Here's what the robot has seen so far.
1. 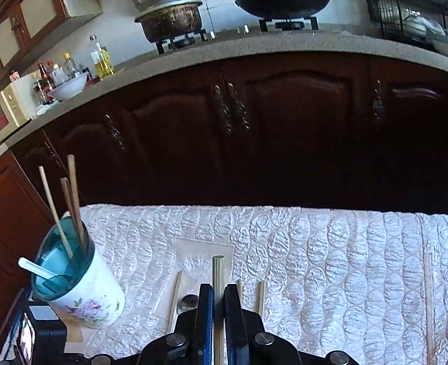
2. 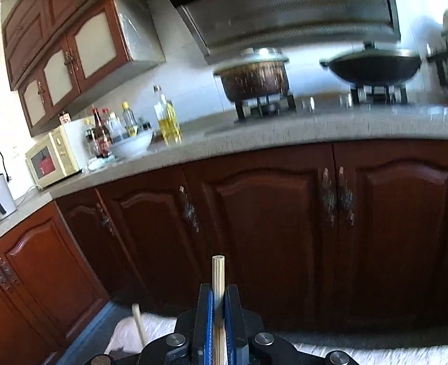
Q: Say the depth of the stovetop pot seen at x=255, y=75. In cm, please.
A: 66 centimetres
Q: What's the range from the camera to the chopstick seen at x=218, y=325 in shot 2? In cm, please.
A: 10 centimetres
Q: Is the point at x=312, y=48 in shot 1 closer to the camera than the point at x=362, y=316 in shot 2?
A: yes
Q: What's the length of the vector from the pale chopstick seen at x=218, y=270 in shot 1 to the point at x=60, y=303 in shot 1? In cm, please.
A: 25 centimetres
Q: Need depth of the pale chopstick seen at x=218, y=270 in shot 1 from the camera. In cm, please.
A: 11 centimetres
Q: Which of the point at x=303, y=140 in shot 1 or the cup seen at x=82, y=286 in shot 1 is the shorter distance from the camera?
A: the cup seen at x=82, y=286 in shot 1
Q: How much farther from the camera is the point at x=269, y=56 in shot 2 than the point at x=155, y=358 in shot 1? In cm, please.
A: 59 centimetres
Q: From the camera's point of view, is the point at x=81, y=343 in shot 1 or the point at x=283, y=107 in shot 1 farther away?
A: the point at x=283, y=107 in shot 1
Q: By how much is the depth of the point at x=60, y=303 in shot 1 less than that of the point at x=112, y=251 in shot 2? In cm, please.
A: 73 centimetres
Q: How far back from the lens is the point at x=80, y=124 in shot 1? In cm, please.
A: 79 centimetres
